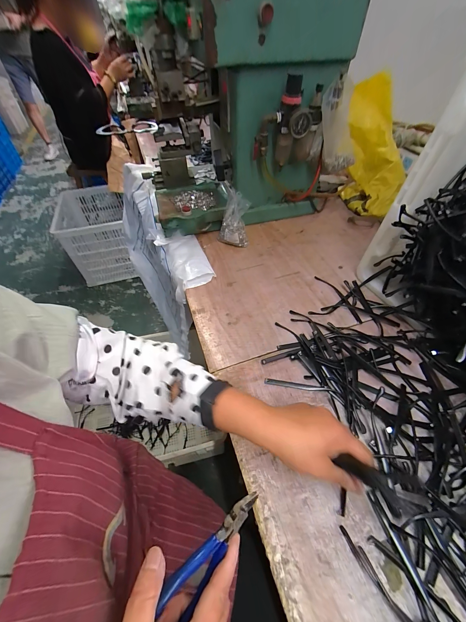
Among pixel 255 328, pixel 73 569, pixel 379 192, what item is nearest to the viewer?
pixel 73 569

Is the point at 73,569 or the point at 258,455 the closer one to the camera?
the point at 73,569

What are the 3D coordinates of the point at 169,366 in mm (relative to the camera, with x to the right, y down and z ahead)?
(-75, 66, 291)

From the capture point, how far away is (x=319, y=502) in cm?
29.3

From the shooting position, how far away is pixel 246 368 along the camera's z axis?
402 millimetres

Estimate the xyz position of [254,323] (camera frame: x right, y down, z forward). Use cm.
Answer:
(4.0, 2.3, 46.1)

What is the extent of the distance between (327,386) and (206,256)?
37.8 centimetres

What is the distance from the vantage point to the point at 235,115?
19.69 inches

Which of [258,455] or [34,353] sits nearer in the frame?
[34,353]

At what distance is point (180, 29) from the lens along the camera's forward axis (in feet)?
1.472

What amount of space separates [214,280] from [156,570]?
17.02 inches

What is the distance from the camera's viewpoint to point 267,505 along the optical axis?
29.2 centimetres

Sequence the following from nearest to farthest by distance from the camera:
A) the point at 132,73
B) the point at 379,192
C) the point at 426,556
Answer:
the point at 426,556, the point at 379,192, the point at 132,73

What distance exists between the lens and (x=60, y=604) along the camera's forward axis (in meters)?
0.154

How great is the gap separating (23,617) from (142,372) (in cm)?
17.6

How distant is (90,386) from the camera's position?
0.834 feet

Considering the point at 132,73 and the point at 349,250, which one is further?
the point at 132,73

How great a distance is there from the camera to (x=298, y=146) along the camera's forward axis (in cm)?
52.4

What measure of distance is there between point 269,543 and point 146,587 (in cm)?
14.8

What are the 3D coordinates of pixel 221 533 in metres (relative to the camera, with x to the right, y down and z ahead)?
(-0.010, 0.192, 0.211)

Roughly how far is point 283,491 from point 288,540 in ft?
0.146

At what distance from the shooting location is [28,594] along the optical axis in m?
0.141

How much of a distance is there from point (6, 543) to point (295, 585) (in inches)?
10.47
